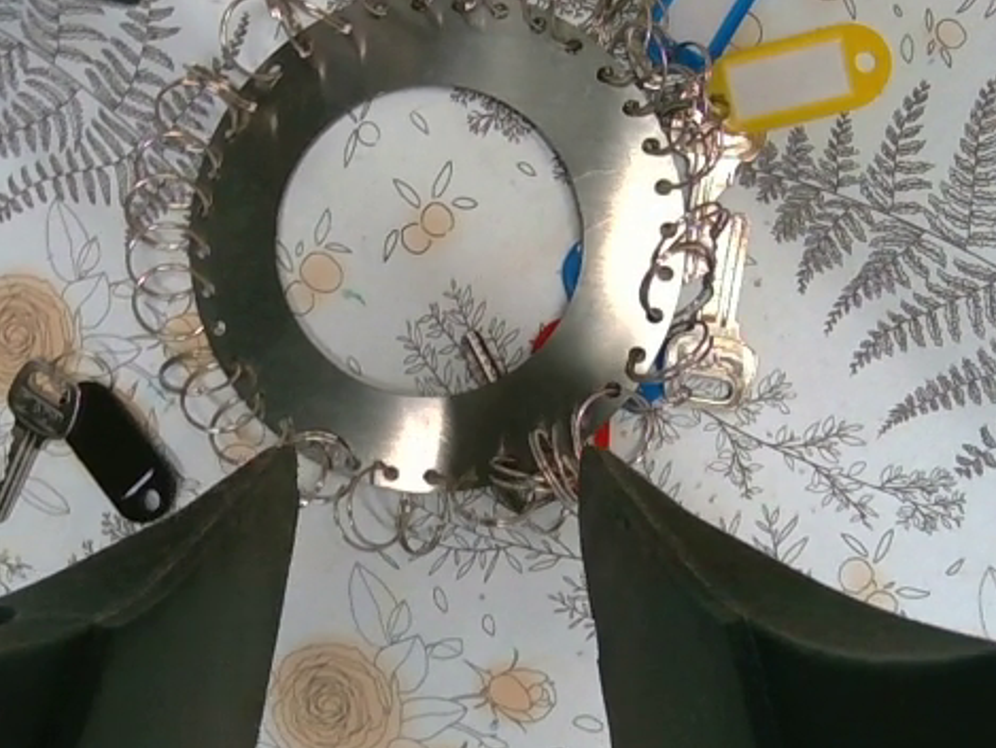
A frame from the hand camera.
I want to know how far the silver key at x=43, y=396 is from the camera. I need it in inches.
Approx. 9.9 inches

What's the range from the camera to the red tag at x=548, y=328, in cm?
Approx. 23.3 centimeters

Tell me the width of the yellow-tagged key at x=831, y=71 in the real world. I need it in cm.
Approx. 2.3 centimeters

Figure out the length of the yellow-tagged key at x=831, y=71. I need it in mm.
Approx. 45 millimeters

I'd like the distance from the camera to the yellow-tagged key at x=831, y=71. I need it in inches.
Approx. 8.5 inches

